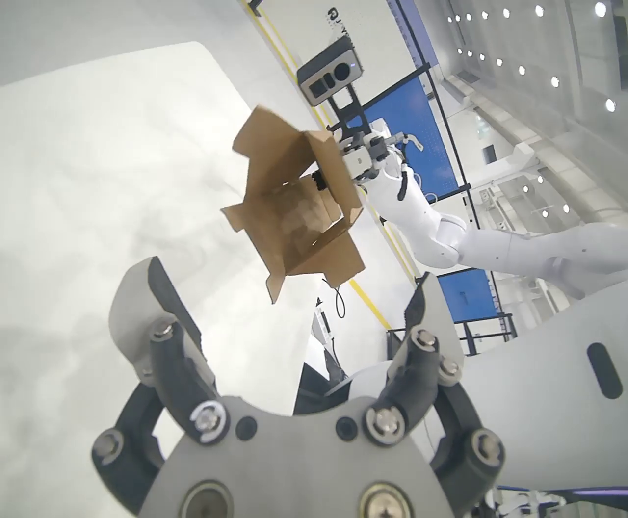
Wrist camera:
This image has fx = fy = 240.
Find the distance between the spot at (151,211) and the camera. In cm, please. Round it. The depth is 32cm.
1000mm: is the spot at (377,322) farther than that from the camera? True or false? true
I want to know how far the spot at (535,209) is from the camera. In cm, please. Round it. Its depth is about 455cm.
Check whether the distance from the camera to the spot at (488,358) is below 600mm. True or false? true
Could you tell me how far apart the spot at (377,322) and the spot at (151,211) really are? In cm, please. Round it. Roughly 238cm in a straight line.
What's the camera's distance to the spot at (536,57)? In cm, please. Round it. 347cm or so.
